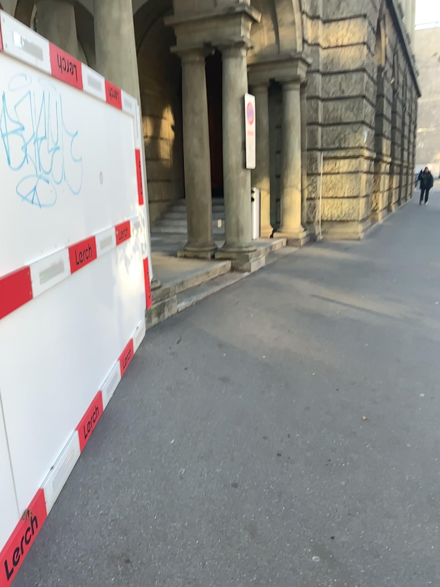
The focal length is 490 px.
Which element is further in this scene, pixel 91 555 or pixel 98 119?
pixel 98 119

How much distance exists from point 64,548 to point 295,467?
3.86 ft

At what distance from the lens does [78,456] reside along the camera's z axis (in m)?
2.69

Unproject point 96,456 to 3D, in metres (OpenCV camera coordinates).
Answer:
(-0.68, 0.94, 2.70)

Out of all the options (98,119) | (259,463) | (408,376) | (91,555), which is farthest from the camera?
(408,376)

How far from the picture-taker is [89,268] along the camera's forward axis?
3.04m

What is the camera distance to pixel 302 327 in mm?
4770

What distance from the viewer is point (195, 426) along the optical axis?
3.00 m

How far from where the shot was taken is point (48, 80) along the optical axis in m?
2.36

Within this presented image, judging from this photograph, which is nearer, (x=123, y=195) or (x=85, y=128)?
(x=85, y=128)

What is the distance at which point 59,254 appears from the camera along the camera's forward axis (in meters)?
2.51

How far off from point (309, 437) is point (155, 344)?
199 cm

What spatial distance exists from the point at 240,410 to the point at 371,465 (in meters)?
0.92

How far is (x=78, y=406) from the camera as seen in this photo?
2734 mm

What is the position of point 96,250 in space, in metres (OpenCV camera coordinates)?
(-0.81, -0.24, 3.21)

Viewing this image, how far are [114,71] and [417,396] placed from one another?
12.4 ft

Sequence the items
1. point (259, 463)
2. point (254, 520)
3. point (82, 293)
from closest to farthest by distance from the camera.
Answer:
1. point (254, 520)
2. point (259, 463)
3. point (82, 293)

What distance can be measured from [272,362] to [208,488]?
1.69 metres

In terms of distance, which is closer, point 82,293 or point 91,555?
point 91,555

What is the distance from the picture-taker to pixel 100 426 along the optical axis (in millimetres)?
3023

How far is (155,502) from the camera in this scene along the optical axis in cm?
231

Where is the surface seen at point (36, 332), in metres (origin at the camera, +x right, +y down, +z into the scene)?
(-0.82, 0.20, 2.20)

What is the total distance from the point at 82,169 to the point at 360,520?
2.36m
